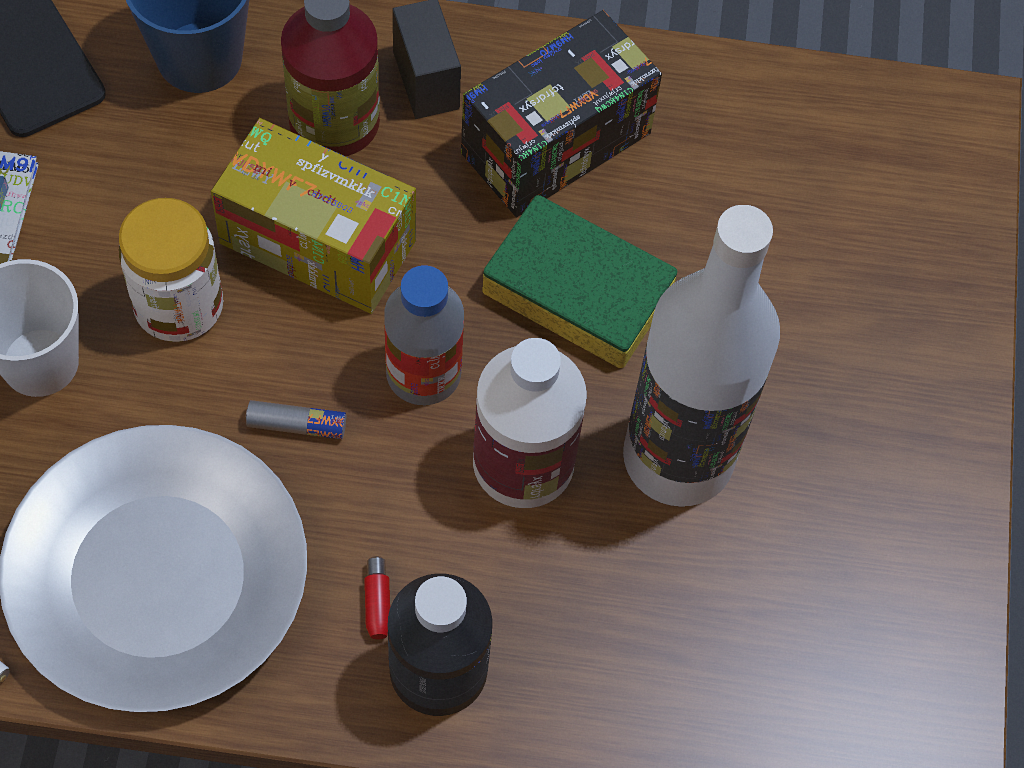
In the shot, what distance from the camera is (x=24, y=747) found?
6.236 ft

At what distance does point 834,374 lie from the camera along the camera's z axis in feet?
4.531

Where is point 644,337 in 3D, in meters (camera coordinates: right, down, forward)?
(0.092, -0.032, 1.387)

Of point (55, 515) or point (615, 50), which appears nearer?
point (55, 515)

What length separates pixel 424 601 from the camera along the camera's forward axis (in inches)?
45.72

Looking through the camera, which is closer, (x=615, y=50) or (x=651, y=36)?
(x=615, y=50)

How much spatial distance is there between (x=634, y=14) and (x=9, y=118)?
1.035 meters

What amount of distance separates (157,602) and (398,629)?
188mm

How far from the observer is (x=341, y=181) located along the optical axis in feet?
4.422

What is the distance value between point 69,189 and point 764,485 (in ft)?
1.747

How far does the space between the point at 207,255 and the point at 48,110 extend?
0.218 m

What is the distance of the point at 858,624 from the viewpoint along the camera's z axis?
1.302 meters

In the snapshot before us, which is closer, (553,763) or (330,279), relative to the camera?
(553,763)

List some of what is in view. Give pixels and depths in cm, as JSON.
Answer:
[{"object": "plate", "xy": [153, 568], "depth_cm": 129.3}, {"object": "battery", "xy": [296, 419], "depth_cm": 132.9}]

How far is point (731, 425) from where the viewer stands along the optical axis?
122.6cm

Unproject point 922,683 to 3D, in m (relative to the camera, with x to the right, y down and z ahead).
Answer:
(0.265, 0.193, 1.286)

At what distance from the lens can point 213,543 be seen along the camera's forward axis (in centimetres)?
130.2

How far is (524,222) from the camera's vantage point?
54.60 inches
